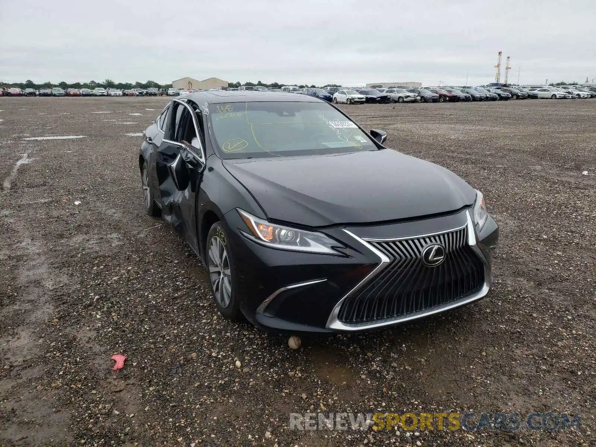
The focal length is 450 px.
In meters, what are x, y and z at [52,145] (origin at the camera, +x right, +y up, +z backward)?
(-7.15, 2.27, -12.98)

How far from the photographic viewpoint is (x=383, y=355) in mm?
2994

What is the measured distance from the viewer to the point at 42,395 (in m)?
2.66

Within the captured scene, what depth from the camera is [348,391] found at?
2678mm

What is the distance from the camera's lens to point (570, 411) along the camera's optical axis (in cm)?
247

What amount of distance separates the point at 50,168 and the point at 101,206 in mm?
3879

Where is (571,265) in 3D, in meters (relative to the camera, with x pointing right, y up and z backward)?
(2.64, -0.41, -4.30)

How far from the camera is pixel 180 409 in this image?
2549 mm

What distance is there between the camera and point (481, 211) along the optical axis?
3.28m

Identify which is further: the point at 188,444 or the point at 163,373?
the point at 163,373

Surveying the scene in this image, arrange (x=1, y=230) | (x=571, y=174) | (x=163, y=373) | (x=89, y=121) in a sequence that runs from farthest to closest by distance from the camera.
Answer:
(x=89, y=121) > (x=571, y=174) > (x=1, y=230) > (x=163, y=373)

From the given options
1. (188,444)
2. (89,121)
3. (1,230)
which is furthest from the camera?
(89,121)

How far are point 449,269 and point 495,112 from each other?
89.5 feet

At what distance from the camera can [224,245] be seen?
3.11 meters

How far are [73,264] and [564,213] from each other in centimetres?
606

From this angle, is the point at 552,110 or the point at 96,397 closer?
the point at 96,397

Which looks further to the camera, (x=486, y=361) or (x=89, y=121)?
(x=89, y=121)

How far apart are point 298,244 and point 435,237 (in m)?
0.84

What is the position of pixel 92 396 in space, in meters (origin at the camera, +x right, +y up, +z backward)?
(-1.23, -1.03, -2.66)

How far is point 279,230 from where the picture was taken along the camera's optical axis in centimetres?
273

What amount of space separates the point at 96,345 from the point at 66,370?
0.94 feet

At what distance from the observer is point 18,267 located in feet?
14.6

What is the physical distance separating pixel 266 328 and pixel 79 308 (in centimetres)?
181
